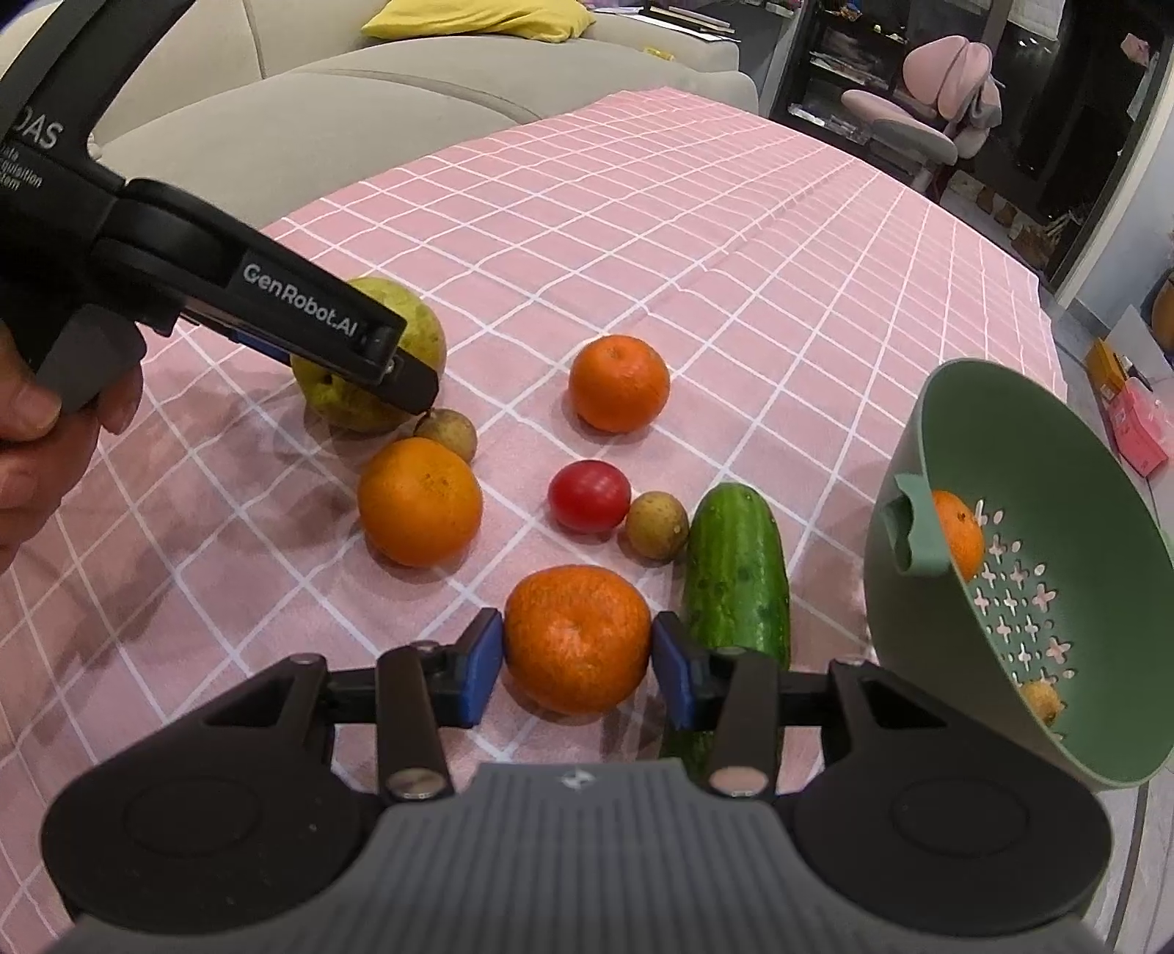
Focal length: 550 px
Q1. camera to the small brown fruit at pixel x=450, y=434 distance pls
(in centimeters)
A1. 19.8 cm

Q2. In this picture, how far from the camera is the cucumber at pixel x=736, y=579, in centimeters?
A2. 16.6 cm

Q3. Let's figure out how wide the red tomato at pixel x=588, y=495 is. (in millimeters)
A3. 31 mm

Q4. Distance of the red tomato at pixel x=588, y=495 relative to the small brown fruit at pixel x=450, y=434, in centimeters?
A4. 5.6 cm

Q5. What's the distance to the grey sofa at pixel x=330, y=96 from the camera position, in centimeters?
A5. 52.1 cm

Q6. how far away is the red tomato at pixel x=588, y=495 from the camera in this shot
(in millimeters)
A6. 194 mm

